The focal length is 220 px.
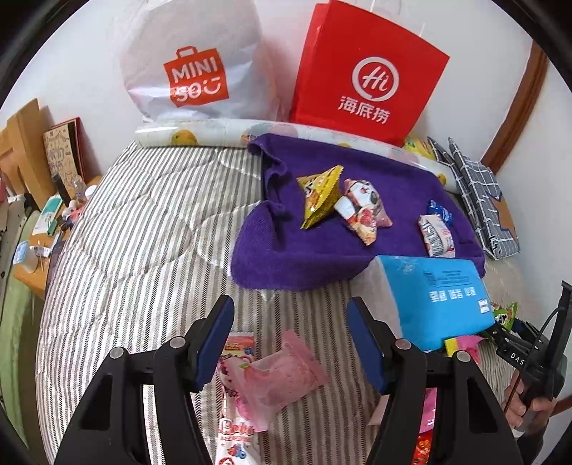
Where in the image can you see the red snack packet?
(424, 453)

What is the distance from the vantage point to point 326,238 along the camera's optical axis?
0.233 meters

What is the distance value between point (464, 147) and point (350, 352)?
0.722 metres

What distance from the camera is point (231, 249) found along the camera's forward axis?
206 millimetres

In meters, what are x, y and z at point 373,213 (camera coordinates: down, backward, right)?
(-0.029, -0.197, 0.078)

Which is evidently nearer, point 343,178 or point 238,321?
point 238,321

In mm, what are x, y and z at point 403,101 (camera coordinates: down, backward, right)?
(-253, -294, 200)

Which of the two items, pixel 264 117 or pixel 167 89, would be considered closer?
pixel 167 89

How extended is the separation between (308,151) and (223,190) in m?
0.139

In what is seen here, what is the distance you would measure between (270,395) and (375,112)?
42.4 centimetres

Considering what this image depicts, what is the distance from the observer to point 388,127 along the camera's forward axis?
342 mm

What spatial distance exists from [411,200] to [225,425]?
1.263ft

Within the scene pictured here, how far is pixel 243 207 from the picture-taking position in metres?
0.242

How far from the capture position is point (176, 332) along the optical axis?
0.488 feet

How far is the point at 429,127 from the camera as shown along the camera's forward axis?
45.1 centimetres

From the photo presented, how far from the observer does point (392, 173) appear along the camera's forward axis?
34.2 cm

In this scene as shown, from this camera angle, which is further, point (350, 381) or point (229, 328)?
point (350, 381)

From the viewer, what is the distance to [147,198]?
22.1cm
